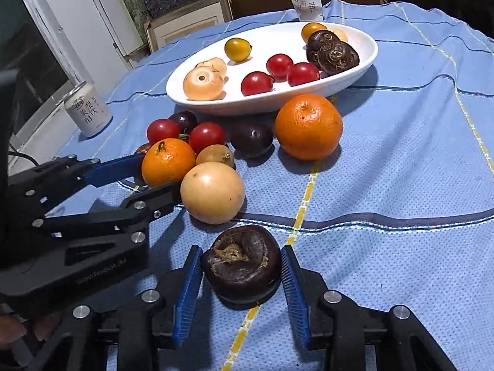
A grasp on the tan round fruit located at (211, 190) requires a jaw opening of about 4.0 centimetres.
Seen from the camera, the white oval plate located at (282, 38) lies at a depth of 31.7 centimetres.
